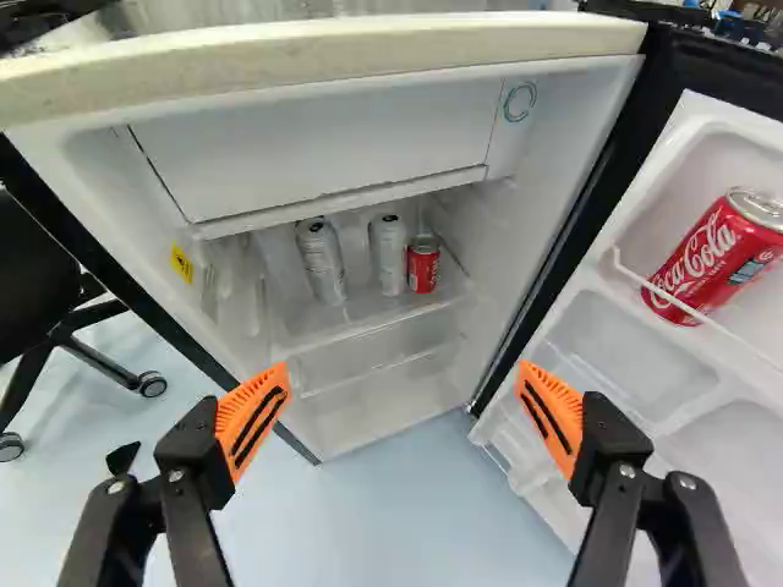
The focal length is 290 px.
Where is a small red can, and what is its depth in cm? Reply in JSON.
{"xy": [422, 264], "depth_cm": 50.5}
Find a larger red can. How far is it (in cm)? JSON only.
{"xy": [721, 257], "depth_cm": 19.8}
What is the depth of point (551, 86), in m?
0.295
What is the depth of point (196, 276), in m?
0.284
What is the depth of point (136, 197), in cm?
21.4
